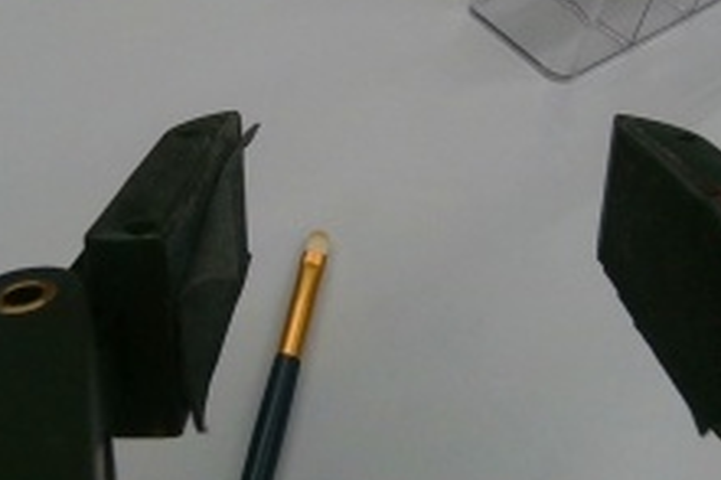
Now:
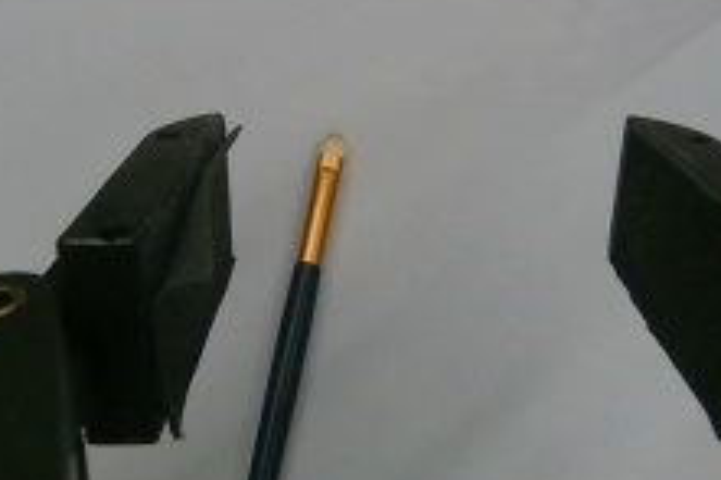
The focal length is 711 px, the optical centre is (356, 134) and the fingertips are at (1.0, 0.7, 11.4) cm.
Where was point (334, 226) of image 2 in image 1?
[315, 320]
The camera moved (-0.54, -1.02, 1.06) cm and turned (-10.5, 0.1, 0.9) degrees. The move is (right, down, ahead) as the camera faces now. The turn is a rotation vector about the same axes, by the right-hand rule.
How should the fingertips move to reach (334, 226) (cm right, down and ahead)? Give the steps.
In image 1: (315, 320)
Lens distortion: small
Without the rotation = (315, 320) rotated by (10.5, -0.1, -0.9) degrees = (317, 186)
Parallax in y = 186 - 226 = -40 px
Pixels from centre = 186 - 134 = 52 px
Depth = (focal length · move down - pixels from centre · move ahead) / parallax = (711 · (-1.02) - 52 · 1.06) / (-40) = (-725.22 - 55.12) / (-40) = -780.34 / (-40) = 19.5 cm
Right of the camera = (x - centre x) · depth / focal length = (334 - 356) · 19.5 / 711 = -0.6 cm
Down from the camera = (y - centre y) · depth / focal length = (226 - 134) · 19.5 / 711 = 2.5 cm
Offset = (right, down, depth) - fingertips = (-0.6, 2.5, 19.5) - (1.0, 0.7, 11.4) = (-1.6, 1.8, 8.1) cm
Between the fingers? no
